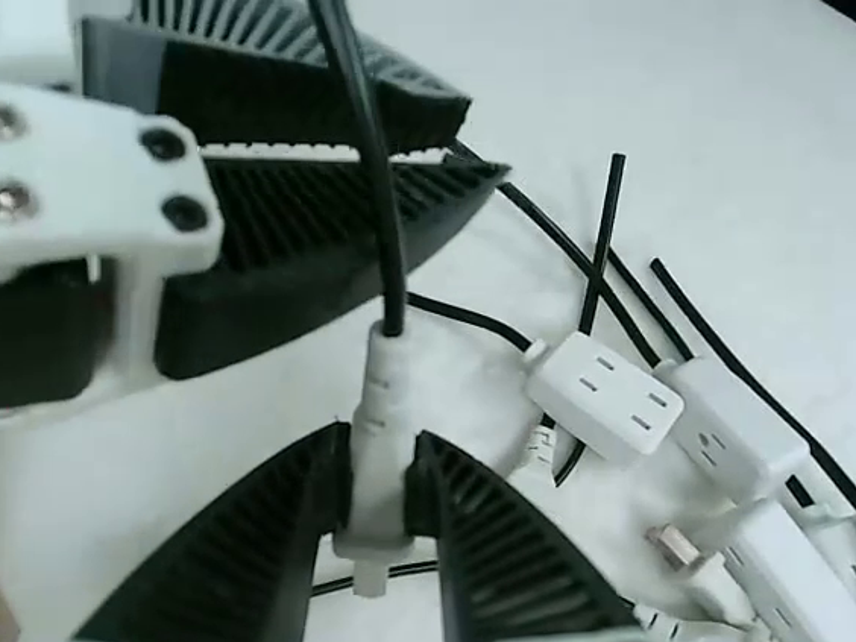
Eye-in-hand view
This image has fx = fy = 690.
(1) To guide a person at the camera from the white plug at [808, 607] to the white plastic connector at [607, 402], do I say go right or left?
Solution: left
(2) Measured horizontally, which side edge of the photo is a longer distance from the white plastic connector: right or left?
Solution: left
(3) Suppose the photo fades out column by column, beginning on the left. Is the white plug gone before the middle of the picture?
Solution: no
